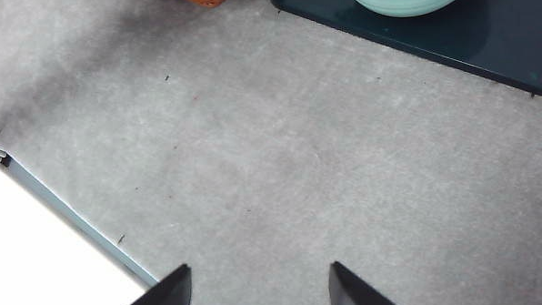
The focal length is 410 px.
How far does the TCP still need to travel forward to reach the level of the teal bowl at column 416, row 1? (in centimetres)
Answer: 19.2 cm.
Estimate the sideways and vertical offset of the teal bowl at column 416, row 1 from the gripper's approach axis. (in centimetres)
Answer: Right: 10.4 cm, up: 8.2 cm.
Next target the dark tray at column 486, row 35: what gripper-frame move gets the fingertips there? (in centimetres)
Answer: Right: 16.3 cm, up: 6.0 cm, forward: 20.8 cm.
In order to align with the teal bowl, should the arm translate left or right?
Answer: Right.
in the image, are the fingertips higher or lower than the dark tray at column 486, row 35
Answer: Lower.
